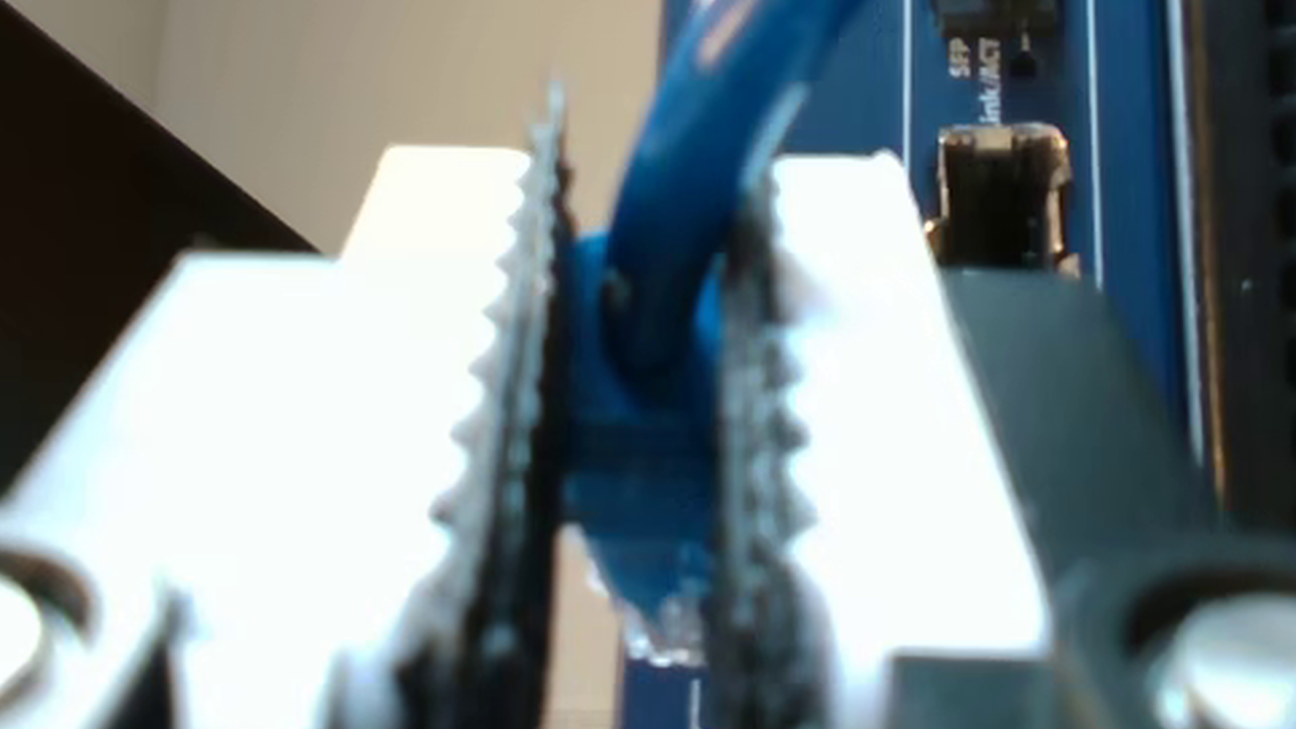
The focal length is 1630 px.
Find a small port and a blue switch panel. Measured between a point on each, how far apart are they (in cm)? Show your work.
Small port: pixel (1004, 197), depth ≈ 16.0 cm
Blue switch panel: pixel (1125, 103), depth ≈ 15.8 cm
Difference in the image plane ≈ 1.4 cm
Depth difference = 16.0 - 15.8 = 0.2 cm
Total distance = sqrt(difference in the image plane^2 + depth difference^2) = sqrt(1.4^2 + 0.2^2) = 1.4 cm
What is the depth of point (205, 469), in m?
0.074
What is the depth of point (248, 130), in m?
4.285
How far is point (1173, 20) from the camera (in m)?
0.154
